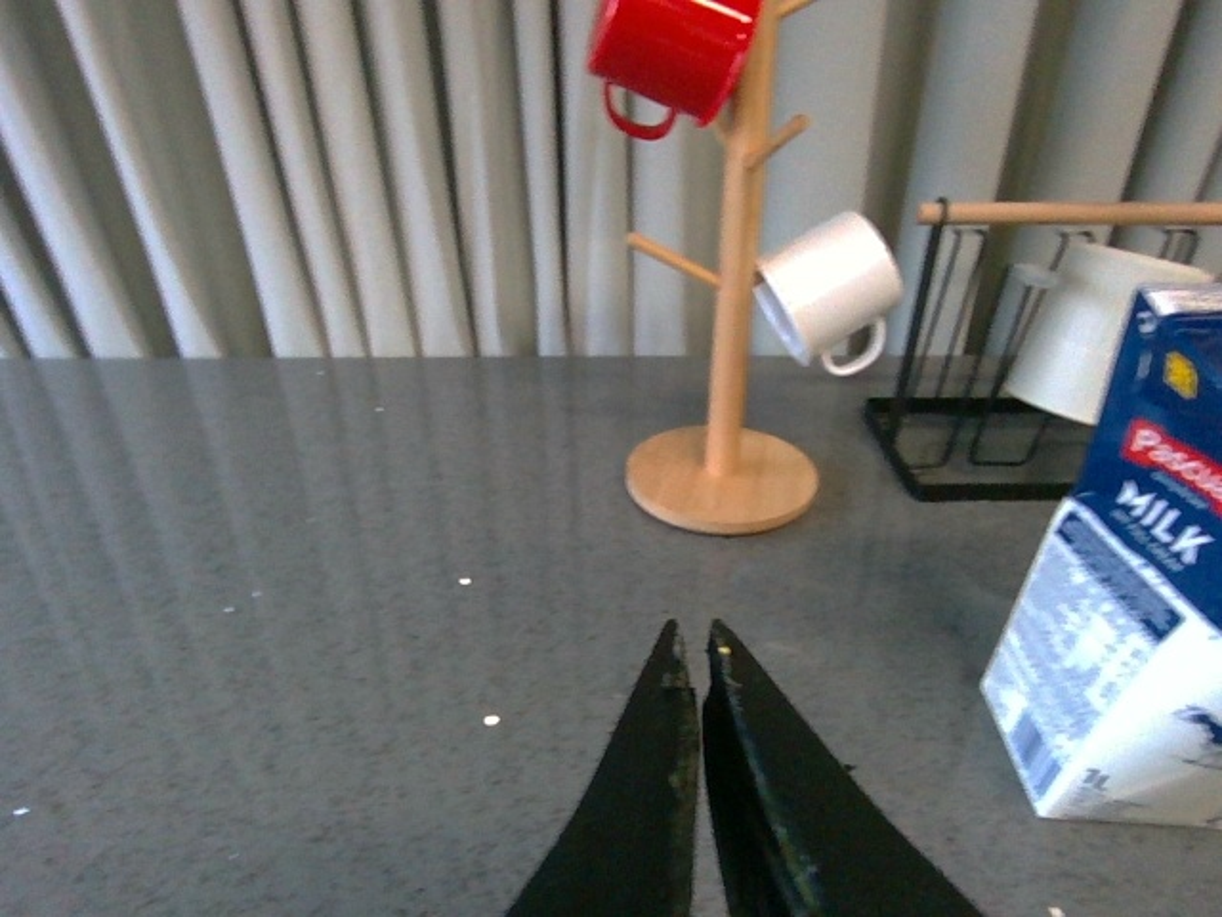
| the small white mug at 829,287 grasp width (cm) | 7.8 |
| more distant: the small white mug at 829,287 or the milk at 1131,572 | small white mug |
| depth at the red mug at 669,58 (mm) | 354 |
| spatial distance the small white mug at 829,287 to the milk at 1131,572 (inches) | 8.7 |
